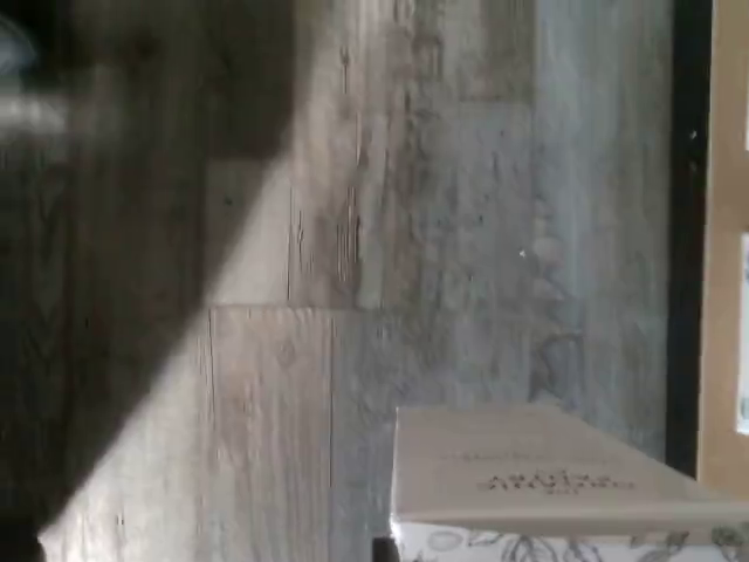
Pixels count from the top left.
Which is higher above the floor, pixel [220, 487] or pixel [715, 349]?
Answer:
pixel [715, 349]
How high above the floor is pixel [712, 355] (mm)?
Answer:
~66 millimetres
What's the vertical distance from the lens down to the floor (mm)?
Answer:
~509 millimetres
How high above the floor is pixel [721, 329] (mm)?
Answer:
~68 millimetres
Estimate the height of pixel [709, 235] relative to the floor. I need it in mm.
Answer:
~66 millimetres
